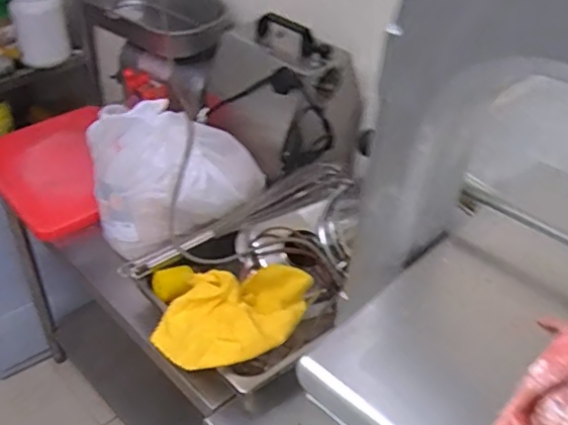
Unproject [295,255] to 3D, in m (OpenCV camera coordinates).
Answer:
(0.017, 0.080, 1.076)

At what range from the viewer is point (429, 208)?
0.613 meters

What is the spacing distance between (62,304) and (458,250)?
1.767 metres

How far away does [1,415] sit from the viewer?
6.026 ft

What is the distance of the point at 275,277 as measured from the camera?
3.342 ft

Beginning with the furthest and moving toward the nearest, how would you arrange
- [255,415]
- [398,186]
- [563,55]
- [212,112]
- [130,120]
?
[212,112], [130,120], [255,415], [398,186], [563,55]

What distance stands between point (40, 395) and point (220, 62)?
52.05 inches

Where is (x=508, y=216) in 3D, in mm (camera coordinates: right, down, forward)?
(231, 8, 676)

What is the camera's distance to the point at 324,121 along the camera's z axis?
1.162 m

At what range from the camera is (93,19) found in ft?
6.434

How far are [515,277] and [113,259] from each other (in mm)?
772

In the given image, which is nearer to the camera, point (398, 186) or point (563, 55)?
point (563, 55)

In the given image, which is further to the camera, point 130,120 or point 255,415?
point 130,120

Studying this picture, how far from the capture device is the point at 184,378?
96.7 centimetres

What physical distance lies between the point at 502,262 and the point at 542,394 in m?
0.222

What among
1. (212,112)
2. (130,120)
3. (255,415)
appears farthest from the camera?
(212,112)

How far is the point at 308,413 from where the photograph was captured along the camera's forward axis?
865 mm

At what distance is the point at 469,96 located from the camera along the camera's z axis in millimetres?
507

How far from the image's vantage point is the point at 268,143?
1.252m

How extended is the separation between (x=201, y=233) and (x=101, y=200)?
8.22 inches

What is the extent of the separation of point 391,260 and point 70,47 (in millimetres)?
1765

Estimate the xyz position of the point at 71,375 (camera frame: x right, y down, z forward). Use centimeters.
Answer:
(-75.1, 57.4, 196.7)

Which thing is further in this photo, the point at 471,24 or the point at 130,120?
the point at 130,120
